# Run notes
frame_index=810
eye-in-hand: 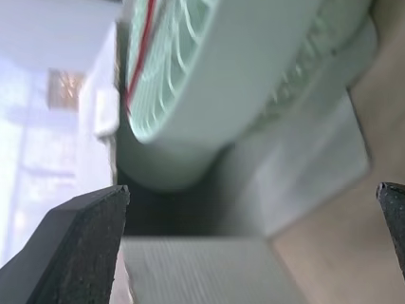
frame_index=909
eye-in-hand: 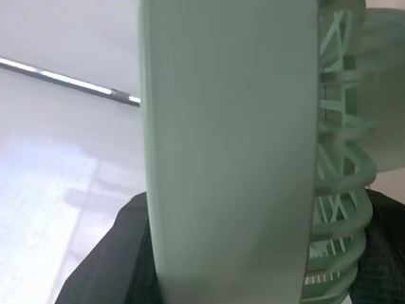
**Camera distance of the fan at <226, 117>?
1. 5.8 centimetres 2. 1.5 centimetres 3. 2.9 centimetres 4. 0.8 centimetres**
1

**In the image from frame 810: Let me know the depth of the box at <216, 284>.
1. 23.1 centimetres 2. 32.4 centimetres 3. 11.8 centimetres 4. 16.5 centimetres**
4

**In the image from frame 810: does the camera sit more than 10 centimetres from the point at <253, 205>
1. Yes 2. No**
1

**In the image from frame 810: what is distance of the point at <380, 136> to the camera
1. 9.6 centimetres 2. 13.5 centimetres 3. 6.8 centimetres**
2

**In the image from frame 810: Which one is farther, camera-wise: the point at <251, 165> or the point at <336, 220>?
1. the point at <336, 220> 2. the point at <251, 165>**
2

